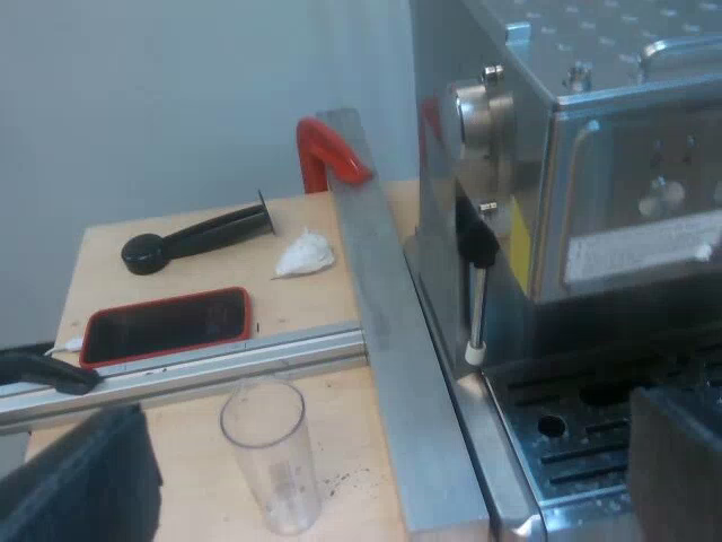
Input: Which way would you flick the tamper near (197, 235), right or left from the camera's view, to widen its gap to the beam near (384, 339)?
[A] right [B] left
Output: [B]
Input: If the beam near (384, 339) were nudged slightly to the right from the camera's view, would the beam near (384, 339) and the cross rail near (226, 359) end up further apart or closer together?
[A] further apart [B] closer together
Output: [A]
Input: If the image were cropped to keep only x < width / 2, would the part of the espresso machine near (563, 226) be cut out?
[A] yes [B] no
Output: [A]
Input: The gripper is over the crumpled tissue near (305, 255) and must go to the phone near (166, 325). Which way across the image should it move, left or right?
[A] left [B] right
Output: [A]
